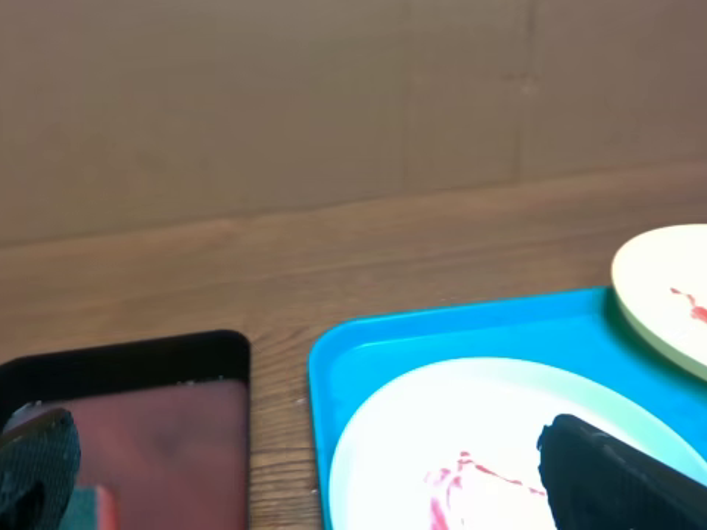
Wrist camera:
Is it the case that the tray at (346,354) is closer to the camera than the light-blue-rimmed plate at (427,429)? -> No.
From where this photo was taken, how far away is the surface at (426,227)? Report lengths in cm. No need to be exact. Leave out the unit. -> 55
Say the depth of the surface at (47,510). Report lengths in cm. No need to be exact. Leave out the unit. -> 7
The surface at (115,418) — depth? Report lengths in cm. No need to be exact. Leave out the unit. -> 32
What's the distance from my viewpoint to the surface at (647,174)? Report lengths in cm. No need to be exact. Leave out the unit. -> 64
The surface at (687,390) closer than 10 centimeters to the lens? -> No.
